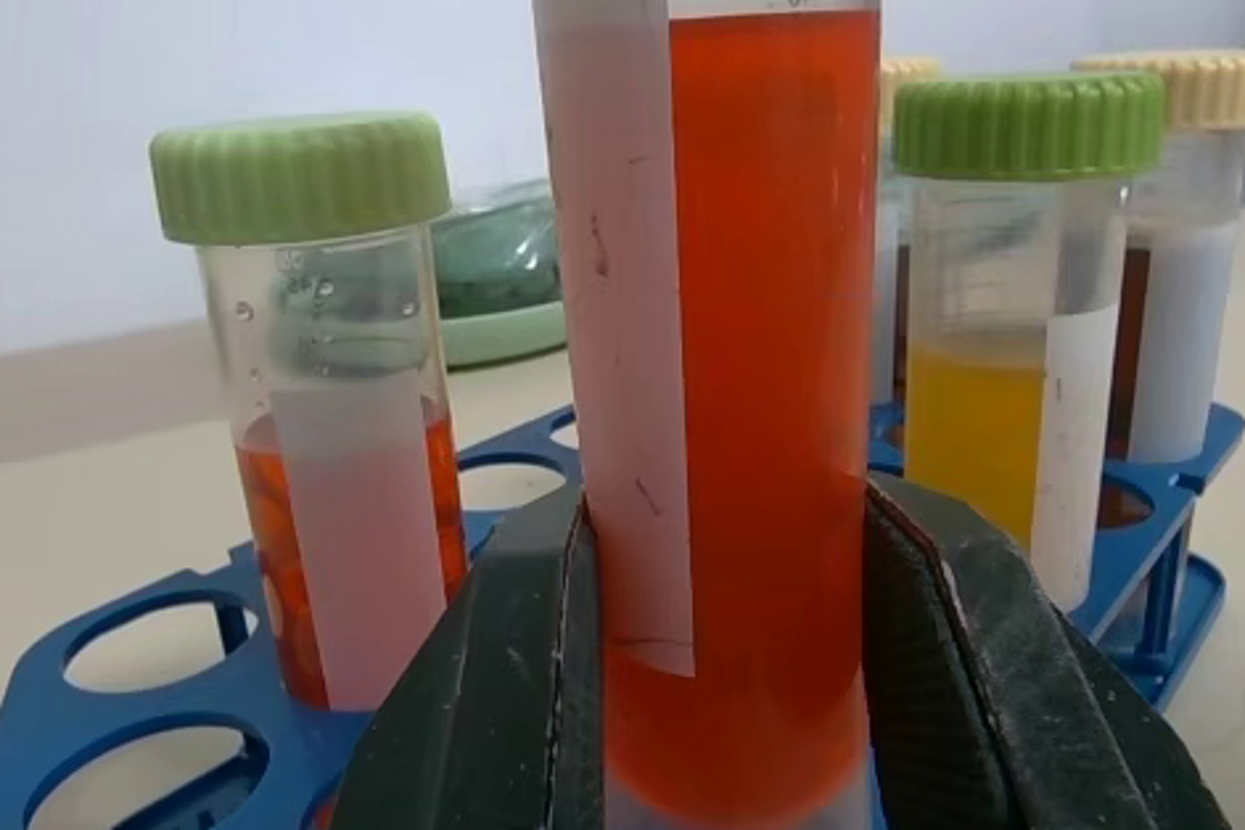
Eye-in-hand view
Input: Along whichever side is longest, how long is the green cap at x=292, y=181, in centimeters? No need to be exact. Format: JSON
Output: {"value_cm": 3}
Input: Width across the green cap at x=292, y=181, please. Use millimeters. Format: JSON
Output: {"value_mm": 13}
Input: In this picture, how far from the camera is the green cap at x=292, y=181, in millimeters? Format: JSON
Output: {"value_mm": 115}
